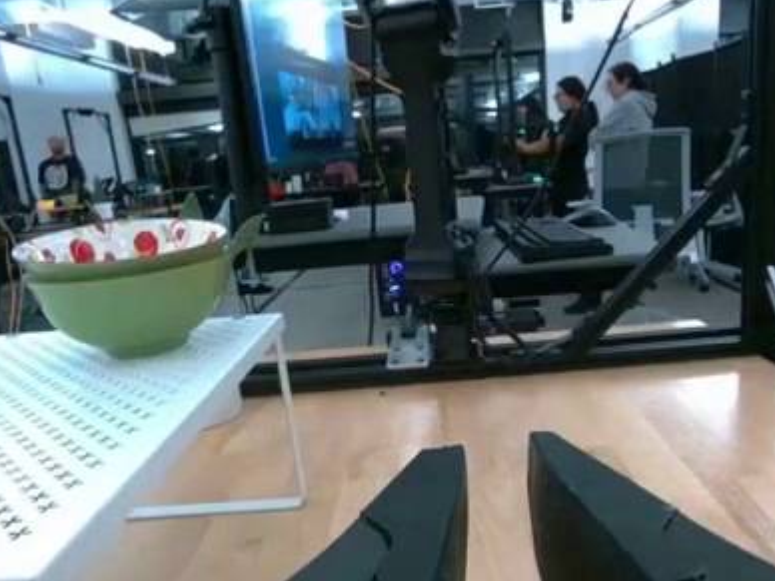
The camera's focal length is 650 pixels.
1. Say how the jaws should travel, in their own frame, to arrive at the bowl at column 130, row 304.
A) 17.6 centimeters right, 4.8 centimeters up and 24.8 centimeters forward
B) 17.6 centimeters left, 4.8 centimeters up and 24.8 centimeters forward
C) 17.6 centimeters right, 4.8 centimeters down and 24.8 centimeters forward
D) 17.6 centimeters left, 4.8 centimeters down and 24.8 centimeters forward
D
